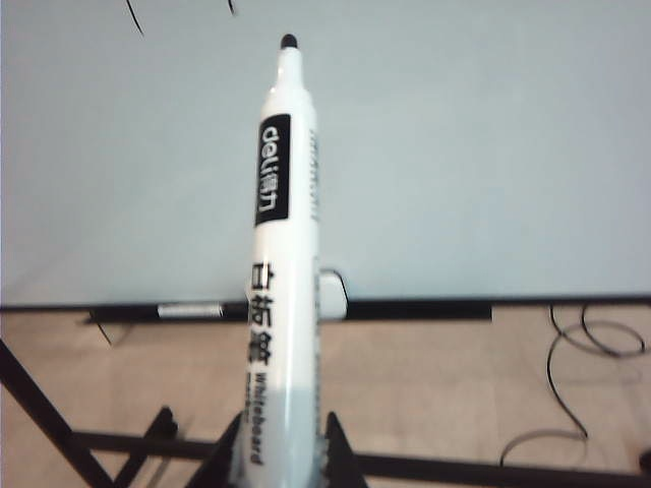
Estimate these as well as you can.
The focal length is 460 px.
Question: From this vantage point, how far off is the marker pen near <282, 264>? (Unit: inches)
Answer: 3.8

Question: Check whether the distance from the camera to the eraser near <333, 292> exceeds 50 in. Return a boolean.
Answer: False

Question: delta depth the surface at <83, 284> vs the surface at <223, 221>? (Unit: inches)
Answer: 5.4

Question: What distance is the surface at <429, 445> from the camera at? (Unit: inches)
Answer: 44.7

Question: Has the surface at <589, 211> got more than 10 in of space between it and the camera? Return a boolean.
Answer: True

